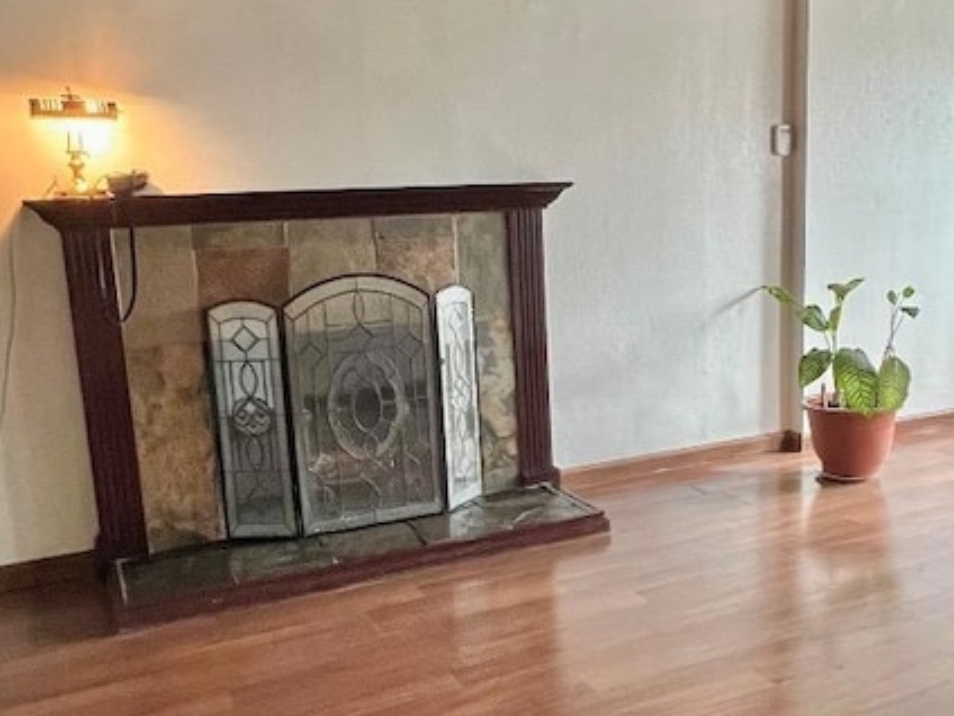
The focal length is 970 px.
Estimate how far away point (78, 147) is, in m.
3.014
